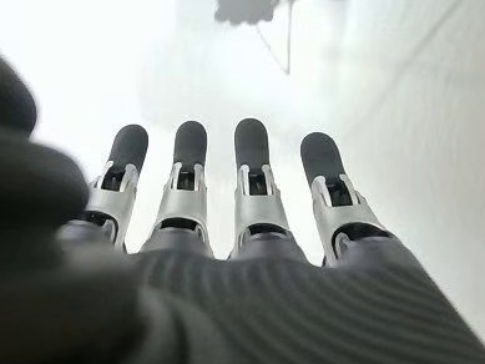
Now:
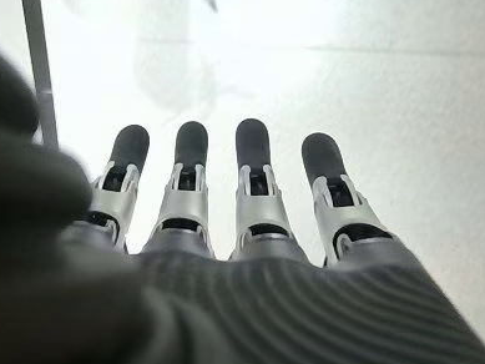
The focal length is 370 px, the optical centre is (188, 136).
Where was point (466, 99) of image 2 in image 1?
[382, 110]
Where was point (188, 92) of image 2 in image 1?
[100, 55]
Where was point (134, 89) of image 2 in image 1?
[45, 41]
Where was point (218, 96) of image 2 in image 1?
[130, 65]
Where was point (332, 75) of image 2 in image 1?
[246, 61]
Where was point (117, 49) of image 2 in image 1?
out of view
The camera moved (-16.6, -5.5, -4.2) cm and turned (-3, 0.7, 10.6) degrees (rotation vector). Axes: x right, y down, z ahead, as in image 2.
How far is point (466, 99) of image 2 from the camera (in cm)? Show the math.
Same point in image 1: (382, 110)
Lens distortion: small
Without the rotation = (382, 110) rotated by (3, -0.7, -10.6) degrees = (368, 56)
Parallax in x = 368 - 466 = -98 px
Pixels from centre = 368 - 188 = 180 px
Depth = (focal length * move right - pixels from centre * move ahead) / parallax = (370 * (-16.6) - 180 * (-4.2)) / (-98) = (-6142 - (-756)) / (-98) = -5386 / (-98) = 55.0 cm
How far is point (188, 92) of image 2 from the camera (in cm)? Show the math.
Same point in image 1: (100, 55)
Lens distortion: small
Without the rotation = (100, 55) rotated by (3, -0.7, -10.6) degrees = (79, 53)
Parallax in x = 79 - 188 = -109 px
Pixels from centre = 79 - 188 = -109 px
Depth = (focal length * move right - pixels from centre * move ahead) / parallax = (370 * (-16.6) - (-109) * (-4.2)) / (-109) = (-6142 - 457.8) / (-109) = -6599.8 / (-109) = 60.5 cm
